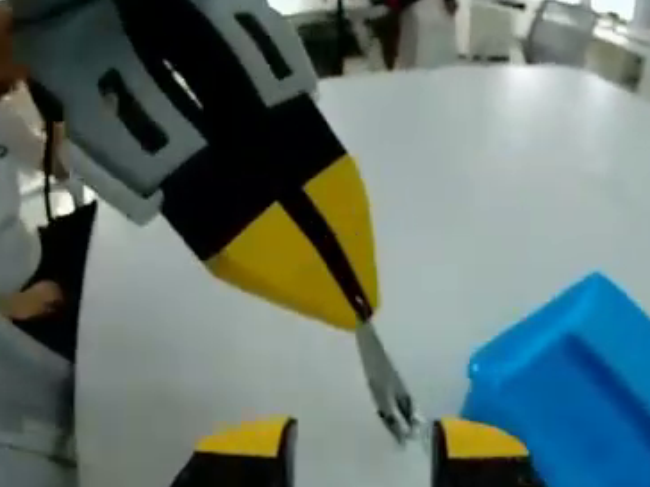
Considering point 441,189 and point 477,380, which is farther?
point 441,189

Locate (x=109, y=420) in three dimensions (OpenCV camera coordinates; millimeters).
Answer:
(-148, 119, 204)

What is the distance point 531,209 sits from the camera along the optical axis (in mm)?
342

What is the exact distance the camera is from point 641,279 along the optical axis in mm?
257

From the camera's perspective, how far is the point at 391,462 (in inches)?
7.18

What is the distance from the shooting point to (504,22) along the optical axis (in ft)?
8.63

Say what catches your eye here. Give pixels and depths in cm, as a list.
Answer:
- blue rectangular container (616, 421): 16.8 cm

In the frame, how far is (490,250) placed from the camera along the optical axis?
303mm

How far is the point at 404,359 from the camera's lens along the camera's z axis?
0.23m

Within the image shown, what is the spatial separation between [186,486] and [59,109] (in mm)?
90

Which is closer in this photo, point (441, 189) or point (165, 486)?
point (165, 486)

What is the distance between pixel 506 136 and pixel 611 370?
0.37 metres

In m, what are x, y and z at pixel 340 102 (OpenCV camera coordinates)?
(0.021, -0.223, 0.568)

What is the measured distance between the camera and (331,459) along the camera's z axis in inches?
7.36

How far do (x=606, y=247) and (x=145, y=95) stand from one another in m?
0.38

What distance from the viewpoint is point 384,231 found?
330mm

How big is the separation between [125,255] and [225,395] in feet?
0.61
